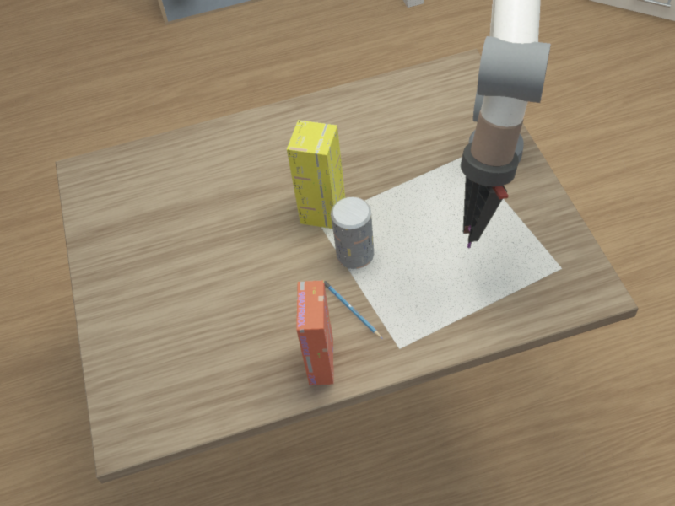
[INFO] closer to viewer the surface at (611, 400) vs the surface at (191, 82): surface at (611, 400)
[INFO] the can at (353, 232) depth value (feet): 4
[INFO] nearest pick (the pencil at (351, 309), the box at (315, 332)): box
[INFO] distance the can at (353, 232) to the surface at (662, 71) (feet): 6
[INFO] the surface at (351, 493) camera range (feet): 6
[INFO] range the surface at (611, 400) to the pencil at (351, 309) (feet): 3
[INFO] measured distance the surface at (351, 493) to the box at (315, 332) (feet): 3
